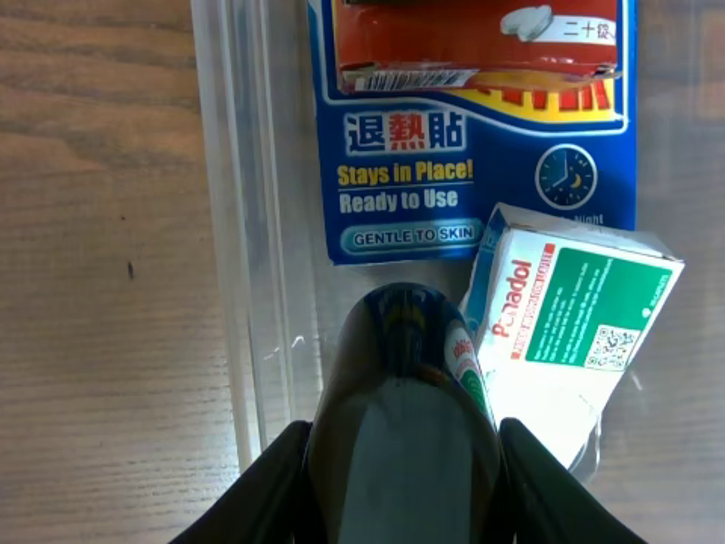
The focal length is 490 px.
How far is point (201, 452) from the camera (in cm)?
18.9
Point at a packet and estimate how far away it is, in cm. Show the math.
Location: (573, 280)
Edge pixels: (473, 275), (629, 362)
Apparent span = √((629 - 473)² + (362 - 275)²) = 179 px
Real span ≈ 5.2 cm
Distance = focal length × real span / apparent span = 490 × 5.2 / 179 = 14.2 cm
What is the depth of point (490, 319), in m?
0.13
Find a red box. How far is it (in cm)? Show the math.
Location: (431, 44)
Edge pixels: (337, 46), (617, 46)
Apparent span = 617 - 337 = 280 px
Real span ≈ 6.8 cm
Distance = focal length × real span / apparent span = 490 × 6.8 / 280 = 11.9 cm
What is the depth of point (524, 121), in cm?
14.9
